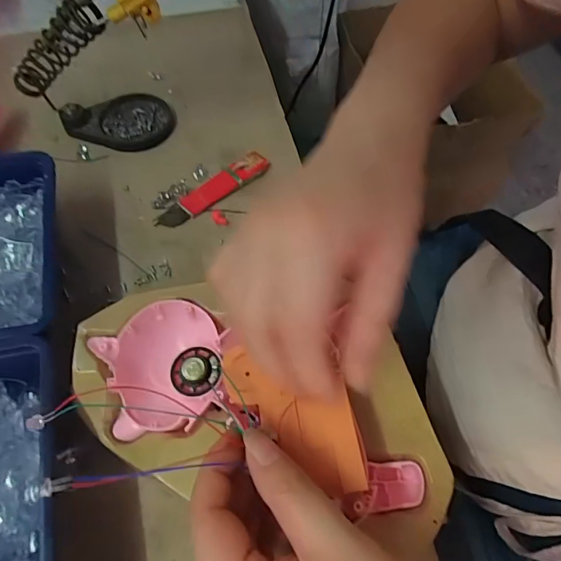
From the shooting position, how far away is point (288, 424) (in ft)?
0.646

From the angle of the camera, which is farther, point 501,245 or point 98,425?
point 501,245

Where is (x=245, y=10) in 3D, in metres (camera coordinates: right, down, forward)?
(-0.040, -0.314, 0.492)

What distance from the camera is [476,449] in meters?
0.283

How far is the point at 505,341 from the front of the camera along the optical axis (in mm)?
287

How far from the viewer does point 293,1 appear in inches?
29.01

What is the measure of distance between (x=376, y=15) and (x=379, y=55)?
2.402 feet

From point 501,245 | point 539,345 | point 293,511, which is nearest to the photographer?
point 293,511

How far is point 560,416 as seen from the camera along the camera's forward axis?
24.8cm

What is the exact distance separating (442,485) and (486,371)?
0.334 ft

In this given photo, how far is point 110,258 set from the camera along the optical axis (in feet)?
1.059

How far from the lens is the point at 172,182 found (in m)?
0.359

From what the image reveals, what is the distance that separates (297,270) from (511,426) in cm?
20.2

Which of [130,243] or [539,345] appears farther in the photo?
[130,243]

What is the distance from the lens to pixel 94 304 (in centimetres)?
30.3

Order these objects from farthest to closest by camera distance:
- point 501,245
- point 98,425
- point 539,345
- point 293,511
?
point 501,245 → point 539,345 → point 98,425 → point 293,511

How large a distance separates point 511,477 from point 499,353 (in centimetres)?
7.8

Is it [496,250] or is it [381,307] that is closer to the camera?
[381,307]

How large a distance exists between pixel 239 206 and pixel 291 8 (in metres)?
0.577

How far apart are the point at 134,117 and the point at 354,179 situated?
11.60 inches

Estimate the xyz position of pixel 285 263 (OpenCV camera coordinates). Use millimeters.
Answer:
(2, -6, 152)

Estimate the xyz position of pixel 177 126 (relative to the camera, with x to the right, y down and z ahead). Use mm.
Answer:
(-95, -142, 392)

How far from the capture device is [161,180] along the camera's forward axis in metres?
0.360
